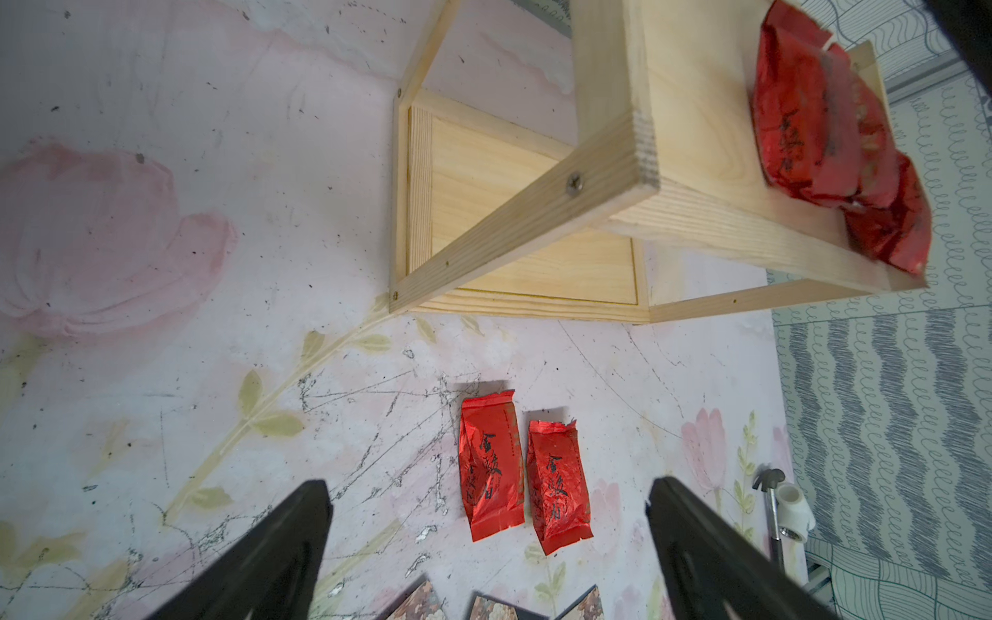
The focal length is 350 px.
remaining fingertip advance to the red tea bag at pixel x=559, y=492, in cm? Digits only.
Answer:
13.7
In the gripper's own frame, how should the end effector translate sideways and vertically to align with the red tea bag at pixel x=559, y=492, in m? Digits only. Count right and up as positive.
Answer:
(0.061, -0.186)
